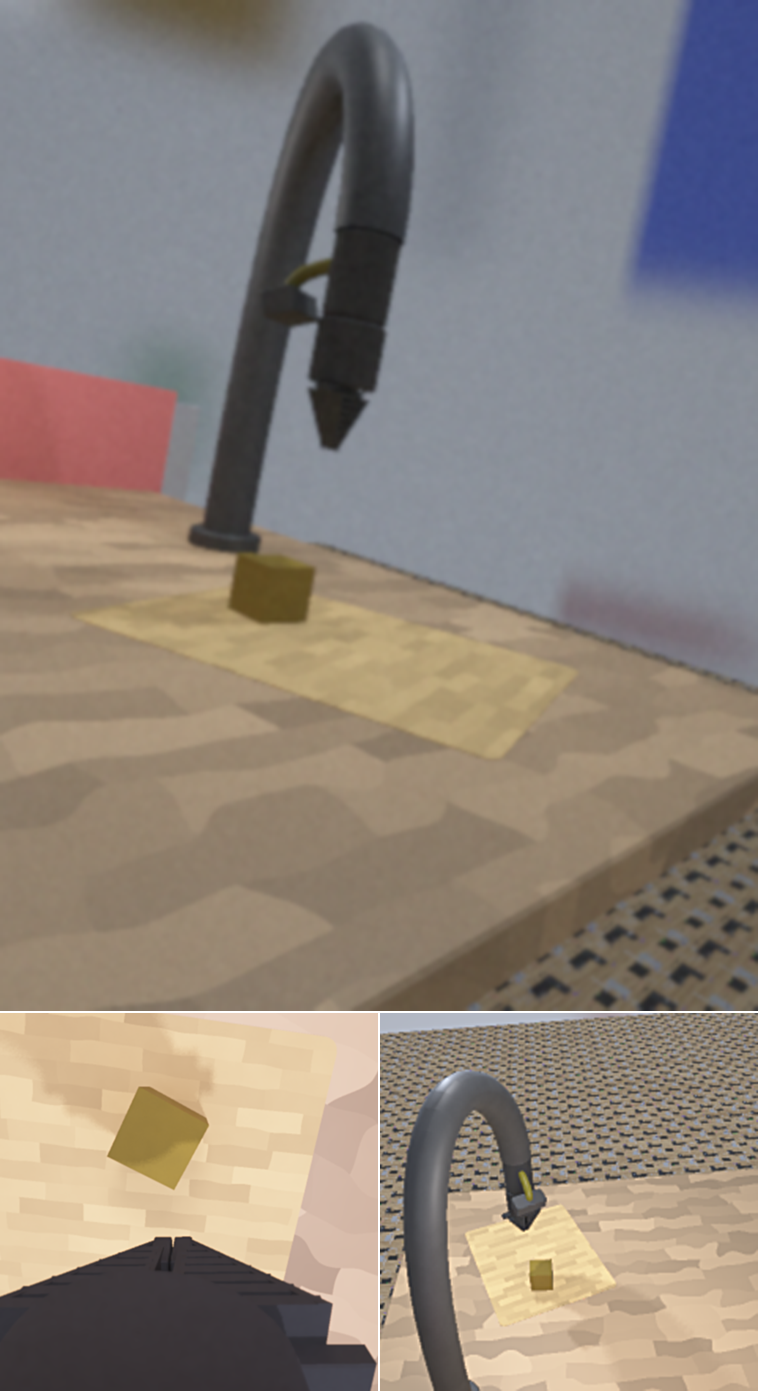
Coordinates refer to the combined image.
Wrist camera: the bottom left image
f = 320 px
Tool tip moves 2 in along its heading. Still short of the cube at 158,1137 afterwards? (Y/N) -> Y
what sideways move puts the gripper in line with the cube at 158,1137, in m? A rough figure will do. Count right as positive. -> -0.02
